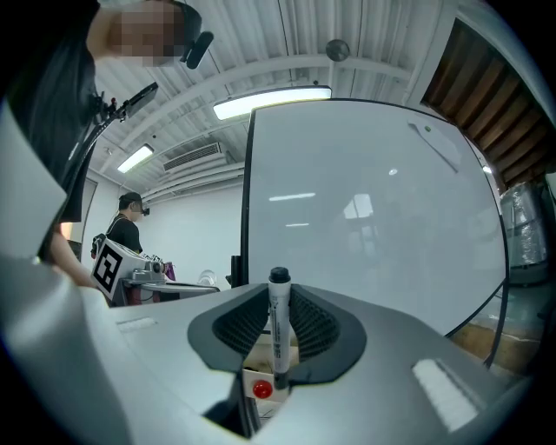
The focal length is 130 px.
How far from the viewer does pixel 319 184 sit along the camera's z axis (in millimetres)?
319

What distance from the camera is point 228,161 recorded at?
219.4 cm

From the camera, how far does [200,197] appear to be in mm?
2786

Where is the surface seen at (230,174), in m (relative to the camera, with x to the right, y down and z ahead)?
(-0.944, -0.881, 2.343)

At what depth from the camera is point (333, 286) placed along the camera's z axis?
255mm

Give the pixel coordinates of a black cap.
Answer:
(279, 275)

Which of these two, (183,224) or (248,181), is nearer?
(248,181)

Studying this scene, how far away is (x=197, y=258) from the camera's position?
2.44m

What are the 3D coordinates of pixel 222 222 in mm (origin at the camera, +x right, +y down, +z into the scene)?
(-1166, 37, 2543)

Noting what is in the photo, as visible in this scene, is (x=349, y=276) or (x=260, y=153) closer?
(x=349, y=276)

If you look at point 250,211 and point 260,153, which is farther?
point 260,153

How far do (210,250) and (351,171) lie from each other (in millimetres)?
2760

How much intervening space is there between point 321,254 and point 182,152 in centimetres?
296.6

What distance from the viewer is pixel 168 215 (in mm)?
2846

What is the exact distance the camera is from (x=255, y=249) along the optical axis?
297 mm

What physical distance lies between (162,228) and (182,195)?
42.08 inches

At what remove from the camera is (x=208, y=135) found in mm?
1722

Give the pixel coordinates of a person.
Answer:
(129, 232)

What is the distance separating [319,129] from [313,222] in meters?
0.32
